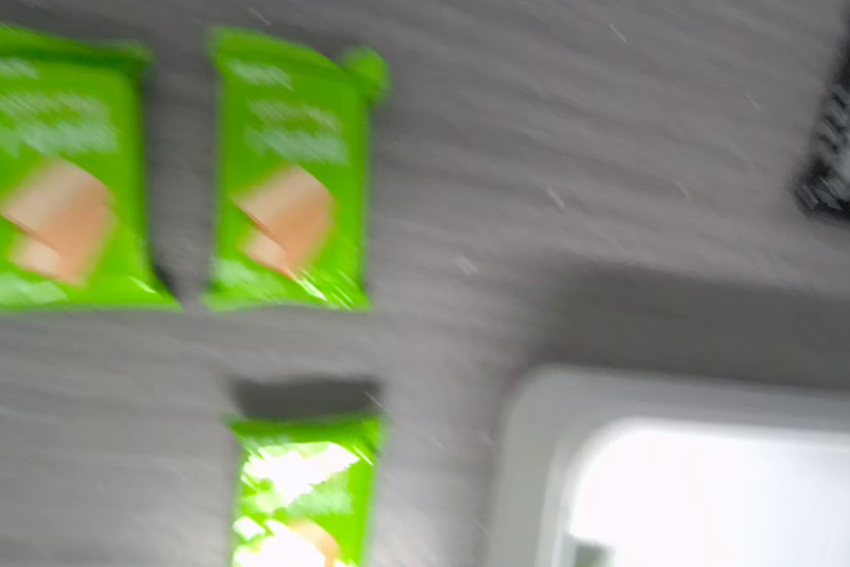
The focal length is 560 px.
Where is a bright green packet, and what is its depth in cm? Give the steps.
Location: (307, 470)
Opposite edges: (234, 520), (366, 522)
Apparent size = sqrt((366 - 234)**2 + (522 - 520)**2) = 132 px
Physical size ~ 4.4 cm
Distance from the camera = focal length * physical size / apparent size = 560 * 4.4 / 132 = 18.7 cm
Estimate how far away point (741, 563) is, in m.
0.242
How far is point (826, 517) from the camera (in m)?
0.251
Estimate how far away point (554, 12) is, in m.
0.206
